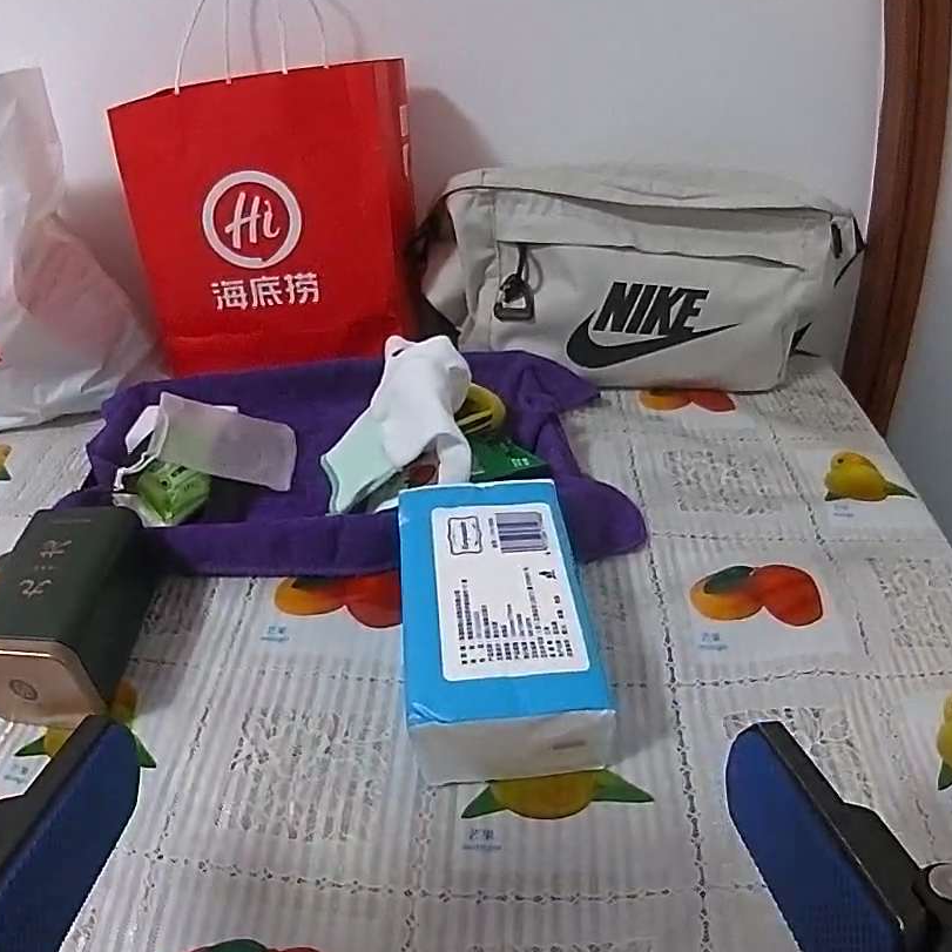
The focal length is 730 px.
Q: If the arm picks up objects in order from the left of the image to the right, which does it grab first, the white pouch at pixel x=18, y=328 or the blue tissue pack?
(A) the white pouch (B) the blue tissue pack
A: A
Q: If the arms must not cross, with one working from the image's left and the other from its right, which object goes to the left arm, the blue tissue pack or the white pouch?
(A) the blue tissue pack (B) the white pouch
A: B
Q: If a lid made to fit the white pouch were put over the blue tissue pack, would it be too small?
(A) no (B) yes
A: A
